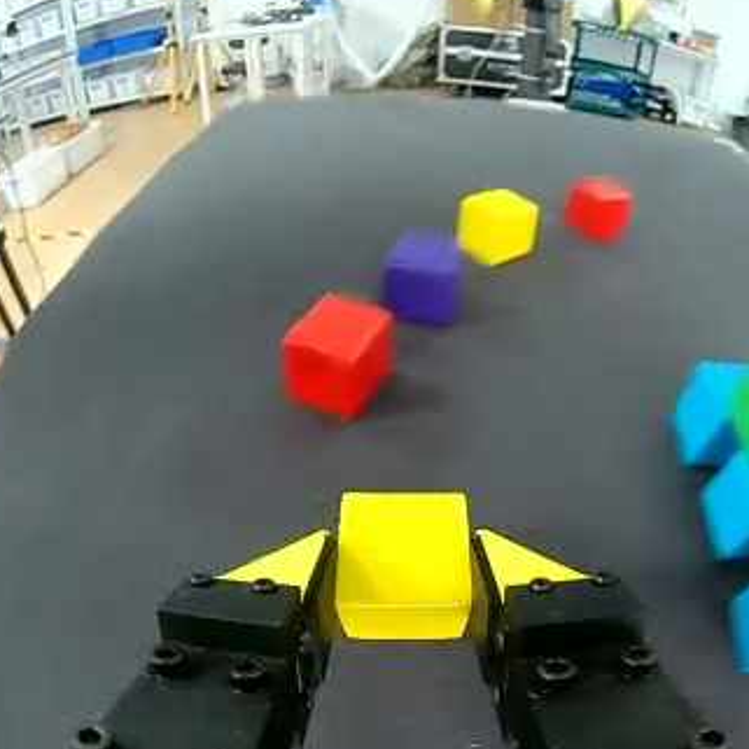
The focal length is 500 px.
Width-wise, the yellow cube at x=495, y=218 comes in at 43mm.
